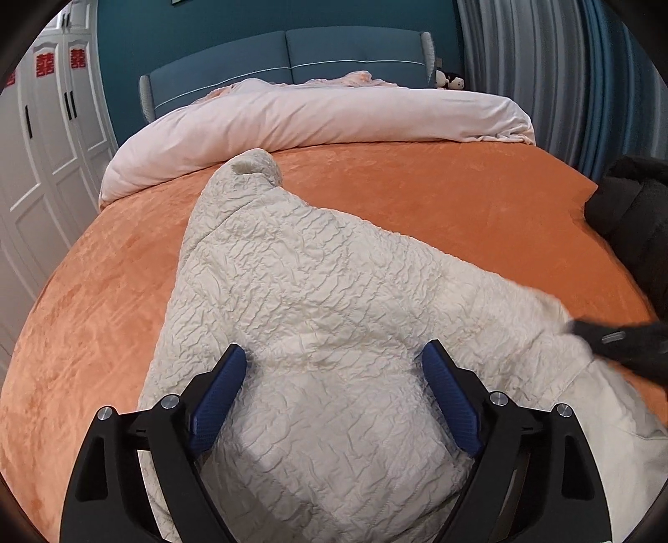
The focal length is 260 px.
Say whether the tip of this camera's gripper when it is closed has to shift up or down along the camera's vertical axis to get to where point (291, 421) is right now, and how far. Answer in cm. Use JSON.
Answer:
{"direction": "down", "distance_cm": 2.3}

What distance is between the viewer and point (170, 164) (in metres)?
0.643

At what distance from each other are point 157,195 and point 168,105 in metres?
1.100

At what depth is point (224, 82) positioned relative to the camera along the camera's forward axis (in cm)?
110.3

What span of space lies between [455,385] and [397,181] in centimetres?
42.5

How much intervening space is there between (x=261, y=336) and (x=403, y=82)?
1.777 metres

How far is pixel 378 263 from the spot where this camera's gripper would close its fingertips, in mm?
49

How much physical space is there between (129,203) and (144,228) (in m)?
0.327

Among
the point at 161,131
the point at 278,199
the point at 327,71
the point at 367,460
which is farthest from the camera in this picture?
the point at 327,71

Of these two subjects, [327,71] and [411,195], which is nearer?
[411,195]

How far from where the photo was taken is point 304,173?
506 mm

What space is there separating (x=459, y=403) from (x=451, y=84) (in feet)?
7.139

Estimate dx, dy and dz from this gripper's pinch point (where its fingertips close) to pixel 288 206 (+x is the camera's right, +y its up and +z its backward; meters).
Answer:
(-0.027, 0.079, -0.017)

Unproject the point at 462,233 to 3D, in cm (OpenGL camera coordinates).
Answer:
(16.4, 6.1, -30.4)

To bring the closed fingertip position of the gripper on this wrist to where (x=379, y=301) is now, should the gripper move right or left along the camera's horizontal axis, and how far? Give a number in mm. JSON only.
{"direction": "right", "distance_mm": 21}

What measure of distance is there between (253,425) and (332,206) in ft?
1.099

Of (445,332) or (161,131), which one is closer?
(445,332)

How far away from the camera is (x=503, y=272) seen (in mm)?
244

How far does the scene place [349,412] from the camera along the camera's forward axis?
0.098 m

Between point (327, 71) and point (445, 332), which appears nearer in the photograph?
point (445, 332)

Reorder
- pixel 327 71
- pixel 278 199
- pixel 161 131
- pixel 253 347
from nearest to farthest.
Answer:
pixel 253 347, pixel 278 199, pixel 161 131, pixel 327 71

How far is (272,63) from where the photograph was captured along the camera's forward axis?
111.4 cm

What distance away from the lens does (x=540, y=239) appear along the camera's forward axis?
0.948 ft

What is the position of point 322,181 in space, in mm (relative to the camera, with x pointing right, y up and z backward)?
(-24, 185, -461)

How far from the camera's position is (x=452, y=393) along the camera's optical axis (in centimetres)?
8.1

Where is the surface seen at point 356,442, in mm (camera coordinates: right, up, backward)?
(8, -64, -88)

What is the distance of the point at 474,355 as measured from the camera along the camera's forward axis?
0.377 ft
